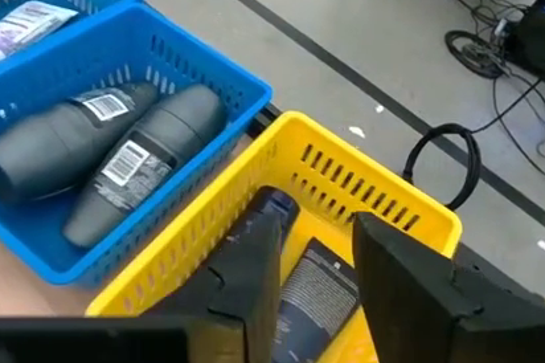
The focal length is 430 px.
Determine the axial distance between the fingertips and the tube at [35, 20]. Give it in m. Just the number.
0.221
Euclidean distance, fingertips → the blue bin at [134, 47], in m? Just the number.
0.221
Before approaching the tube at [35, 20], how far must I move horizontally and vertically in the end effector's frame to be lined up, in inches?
left: 7.1; up: 1.5
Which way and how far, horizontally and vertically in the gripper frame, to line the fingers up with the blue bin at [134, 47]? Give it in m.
left: 0.103; up: 0.023
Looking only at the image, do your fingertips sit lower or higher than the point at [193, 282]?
higher
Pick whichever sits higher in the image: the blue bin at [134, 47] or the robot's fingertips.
the blue bin at [134, 47]
